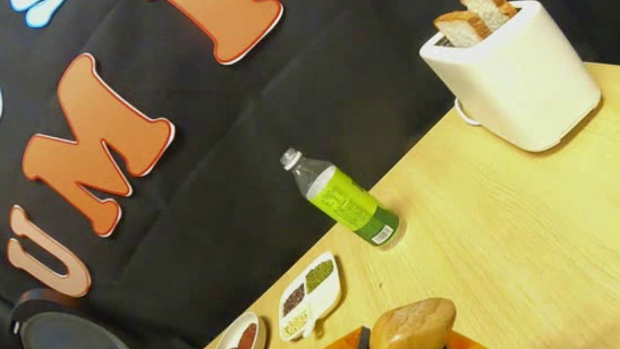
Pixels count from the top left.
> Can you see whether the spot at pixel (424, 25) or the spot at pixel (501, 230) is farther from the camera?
spot at pixel (424, 25)
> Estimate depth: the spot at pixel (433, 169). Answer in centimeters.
56.0
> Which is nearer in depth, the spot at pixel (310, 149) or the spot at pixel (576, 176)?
spot at pixel (576, 176)
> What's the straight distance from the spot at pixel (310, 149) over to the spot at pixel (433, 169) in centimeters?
26.5
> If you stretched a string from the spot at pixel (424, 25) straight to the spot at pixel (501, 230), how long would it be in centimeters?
50.6
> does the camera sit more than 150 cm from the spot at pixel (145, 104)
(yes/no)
No
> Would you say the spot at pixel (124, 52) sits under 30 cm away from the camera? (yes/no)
No
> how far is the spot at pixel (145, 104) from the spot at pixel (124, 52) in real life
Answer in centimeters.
13.4
